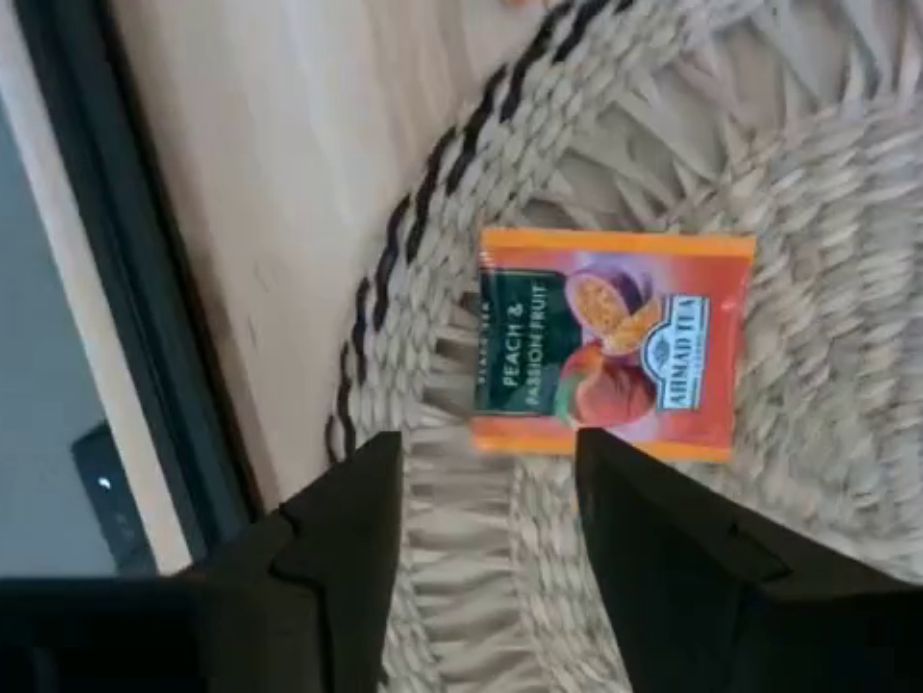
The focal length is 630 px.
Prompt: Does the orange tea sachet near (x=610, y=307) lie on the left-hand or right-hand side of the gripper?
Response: right

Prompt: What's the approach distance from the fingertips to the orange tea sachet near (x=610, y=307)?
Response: 75 mm

